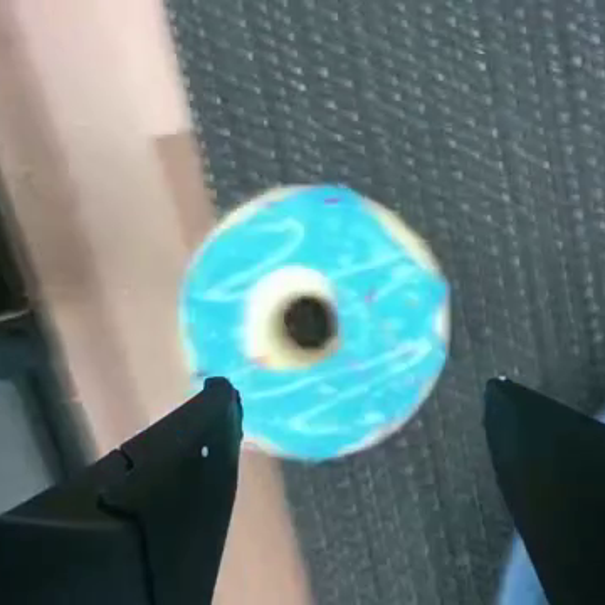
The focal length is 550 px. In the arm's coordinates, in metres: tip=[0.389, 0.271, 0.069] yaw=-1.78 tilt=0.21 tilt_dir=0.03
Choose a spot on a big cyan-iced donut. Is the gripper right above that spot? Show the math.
Big cyan-iced donut: pixel (311, 320)
Going straight down, the gripper lands at: (360, 353)
Offset right in the image ≈ -0.013 m
Offset up in the image ≈ 0.008 m
Image right, in the arm's axes = (cos(yaw), sin(yaw)) = (cos(-1.78), sin(-1.78)) = (-0.208, -0.978)
Image up, in the arm's axes = (-sin(yaw), cos(yaw)) = (0.978, -0.208)
Move = offset right × image right + offset up × image up = -0.013 × (-0.208, -0.978) + 0.008 × (0.978, -0.208) = (0.011, 0.011) m
Goal = tip + move = (0.389, 0.271) + (0.011, 0.011) = (0.400, 0.282) m
Length of the move = √(0.011² + 0.011²) = 0.016 m
Lined up (within 0.02 m)? 0.016 < 0.02, so yes
